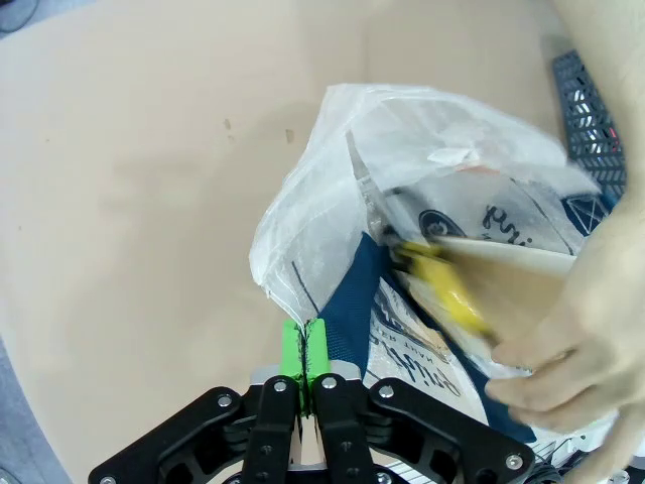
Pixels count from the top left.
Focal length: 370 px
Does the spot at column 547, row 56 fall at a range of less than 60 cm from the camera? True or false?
True.
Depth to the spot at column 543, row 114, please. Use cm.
37.9 cm.
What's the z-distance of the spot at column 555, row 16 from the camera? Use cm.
36.5 cm.
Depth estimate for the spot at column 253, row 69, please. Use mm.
316 mm.
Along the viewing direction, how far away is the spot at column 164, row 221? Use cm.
32.1 cm.
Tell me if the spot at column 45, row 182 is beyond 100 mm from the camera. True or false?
True.
